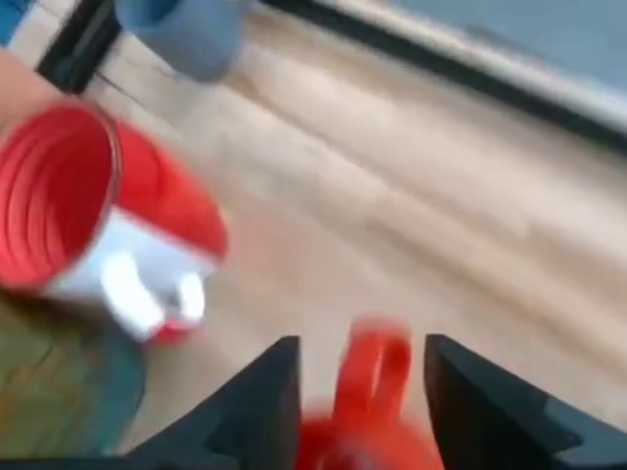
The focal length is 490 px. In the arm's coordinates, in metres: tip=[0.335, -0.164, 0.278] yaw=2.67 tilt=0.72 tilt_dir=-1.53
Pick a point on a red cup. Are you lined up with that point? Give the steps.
Red cup: pixel (100, 232)
Going straight down, the gripper lands at: (488, 385)
Error right in the picture: about -0.118 m
Error up in the picture: about 0.052 m
Picture right, in the arm's axes = (cos(yaw), sin(yaw)) = (cos(2.67), sin(2.67)) = (-0.891, 0.454)
Picture up, in the arm's axes = (-sin(yaw), cos(yaw)) = (-0.454, -0.891)
Move = error right * picture right + error up * picture up = -0.118 * (-0.891, 0.454) + 0.052 * (-0.454, -0.891) = (0.082, -0.100) m
New position = tip + move = (0.335, -0.164) + (0.082, -0.100) = (0.417, -0.264) m
Distance to move = sqrt(0.082^2 + (-0.100)^2) = 0.129 m
Lined up (within 0.02 m)? 0.129 >= 0.02, so no
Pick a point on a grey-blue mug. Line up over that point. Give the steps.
Grey-blue mug: pixel (190, 29)
Going straight down, the gripper lands at: (488, 385)
Error right in the picture: about -0.227 m
Error up in the picture: about 0.317 m
Picture right, in the arm's axes = (cos(yaw), sin(yaw)) = (cos(2.67), sin(2.67)) = (-0.891, 0.454)
Picture up, in the arm's axes = (-sin(yaw), cos(yaw)) = (-0.454, -0.891)
Move = error right * picture right + error up * picture up = -0.227 * (-0.891, 0.454) + 0.317 * (-0.454, -0.891) = (0.058, -0.386) m
New position = tip + move = (0.335, -0.164) + (0.058, -0.386) = (0.393, -0.550) m
Distance to move = sqrt(0.058^2 + (-0.386)^2) = 0.390 m
Already lined up (within 0.02 m)? 0.390 >= 0.02, so no
